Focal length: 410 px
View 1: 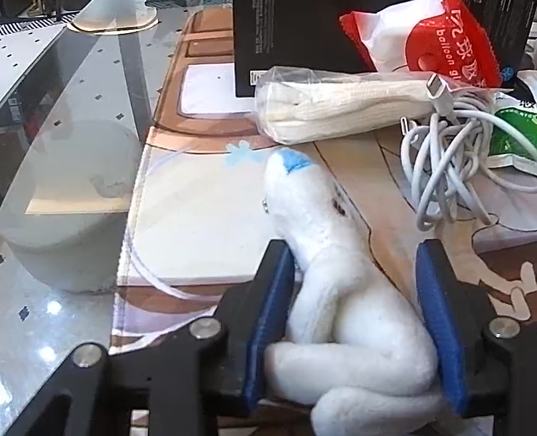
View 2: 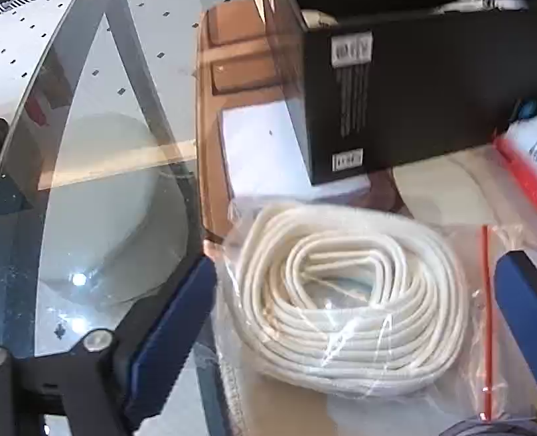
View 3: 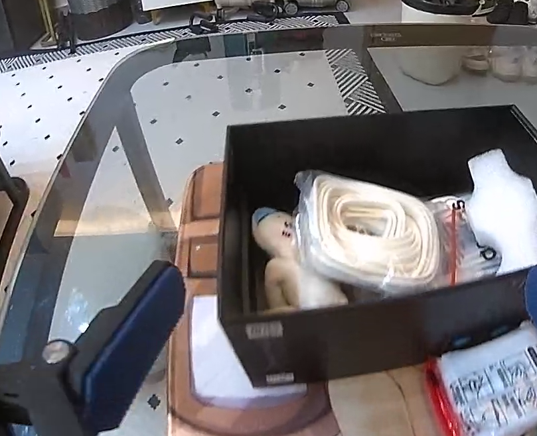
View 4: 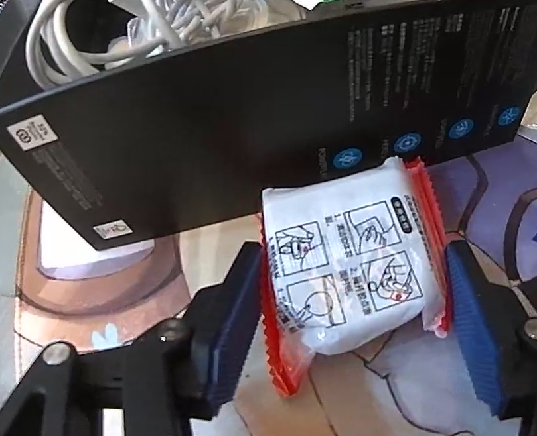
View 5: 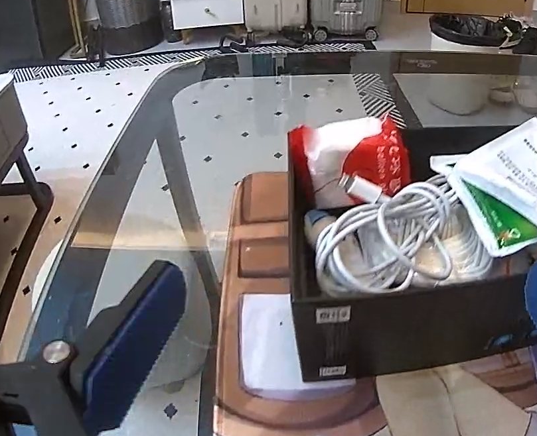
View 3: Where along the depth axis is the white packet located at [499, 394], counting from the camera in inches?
5.6in

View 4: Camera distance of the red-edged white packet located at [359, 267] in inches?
4.1in

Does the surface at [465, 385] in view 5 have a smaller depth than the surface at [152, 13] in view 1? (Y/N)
Y

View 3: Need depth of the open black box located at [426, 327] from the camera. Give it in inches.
6.0in

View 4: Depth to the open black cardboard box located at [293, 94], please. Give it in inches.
3.9in

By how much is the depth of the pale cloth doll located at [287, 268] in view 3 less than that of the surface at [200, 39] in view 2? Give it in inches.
1.6in

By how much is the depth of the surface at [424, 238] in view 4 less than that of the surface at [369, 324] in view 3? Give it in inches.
1.5in

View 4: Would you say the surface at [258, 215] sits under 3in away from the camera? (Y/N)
N

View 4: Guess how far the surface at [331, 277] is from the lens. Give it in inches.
4.1in

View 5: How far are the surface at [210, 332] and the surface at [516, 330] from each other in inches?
6.3in

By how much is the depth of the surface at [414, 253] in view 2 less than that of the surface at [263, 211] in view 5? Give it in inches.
6.4in

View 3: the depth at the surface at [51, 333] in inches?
8.9in

